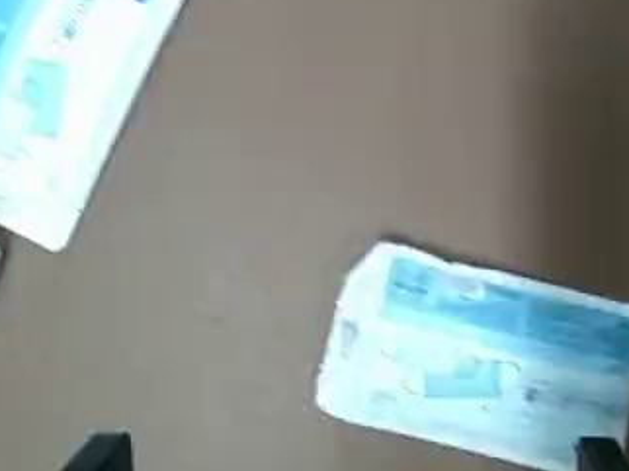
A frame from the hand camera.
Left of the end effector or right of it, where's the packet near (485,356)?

right

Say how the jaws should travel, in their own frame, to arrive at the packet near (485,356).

2.6 inches right, 4.7 inches down, 16.2 inches forward

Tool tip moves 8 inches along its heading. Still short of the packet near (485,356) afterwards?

yes

